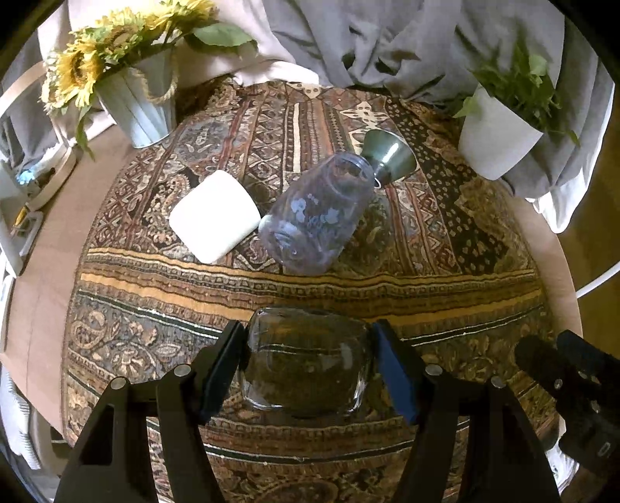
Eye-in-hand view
* **lens-to-point at (328, 368) distance:** 3.9 inches
* **the point at (332, 60) minus the point at (181, 389) depth:** 9.6 inches
* **closest to lens, the point at (295, 131) or the point at (180, 371):** the point at (180, 371)
* **the point at (263, 65) depth estimate:** 13.6 inches
* **the point at (300, 71) z distance from camera:** 14.1 inches
